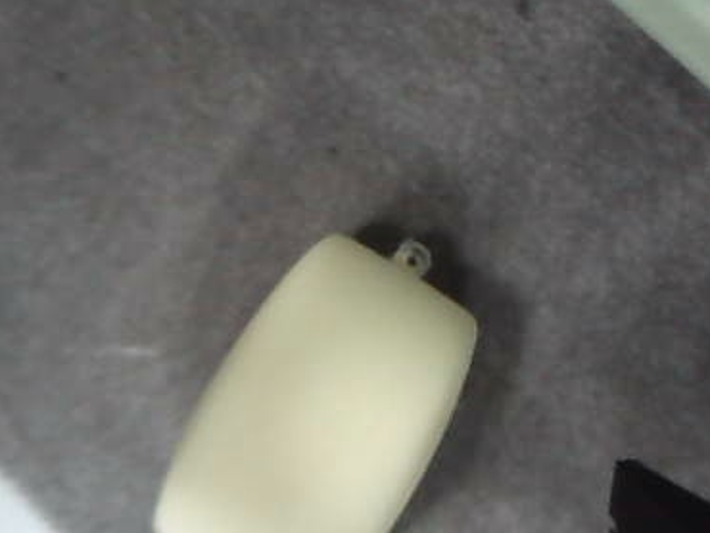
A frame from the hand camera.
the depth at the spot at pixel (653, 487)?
113 millimeters
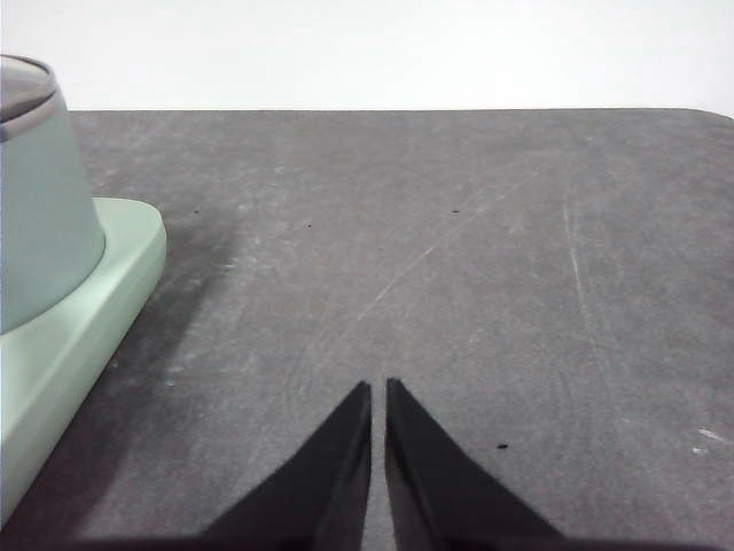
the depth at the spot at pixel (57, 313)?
243 millimeters
